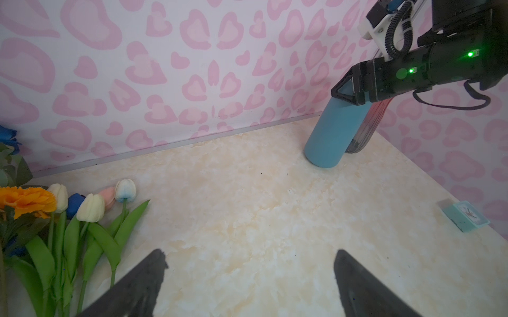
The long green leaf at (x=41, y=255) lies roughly 332 mm from the fingertips.
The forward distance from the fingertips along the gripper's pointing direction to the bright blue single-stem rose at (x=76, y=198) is 189 mm.
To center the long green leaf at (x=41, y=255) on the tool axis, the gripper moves 284 mm to the left and 136 mm down.
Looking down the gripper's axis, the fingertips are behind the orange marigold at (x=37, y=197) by 143 mm.
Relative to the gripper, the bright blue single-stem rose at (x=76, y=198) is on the left.
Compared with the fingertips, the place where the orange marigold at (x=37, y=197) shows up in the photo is higher.
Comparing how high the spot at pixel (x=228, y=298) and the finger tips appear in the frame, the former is lower.
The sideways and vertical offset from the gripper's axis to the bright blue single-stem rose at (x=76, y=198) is 294 mm to the left and 110 mm down.
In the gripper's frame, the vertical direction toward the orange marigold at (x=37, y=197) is down.
